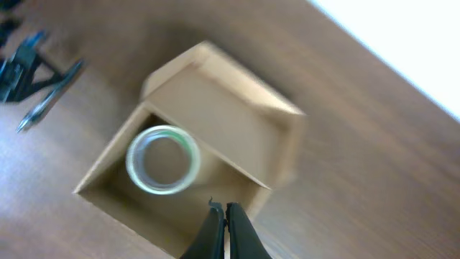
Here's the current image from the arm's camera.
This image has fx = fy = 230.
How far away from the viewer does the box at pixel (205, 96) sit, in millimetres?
The camera is 346 millimetres from the box at pixel (205, 96).
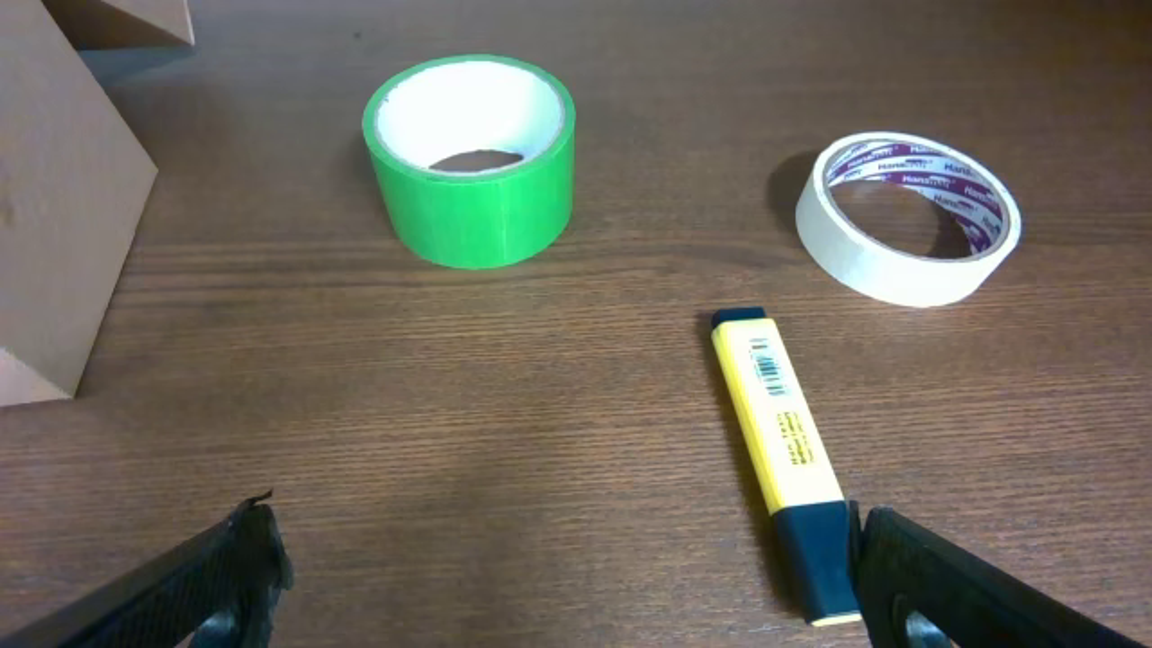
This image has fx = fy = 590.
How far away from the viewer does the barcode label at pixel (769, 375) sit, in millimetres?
The camera is 216 millimetres from the barcode label at pixel (769, 375).
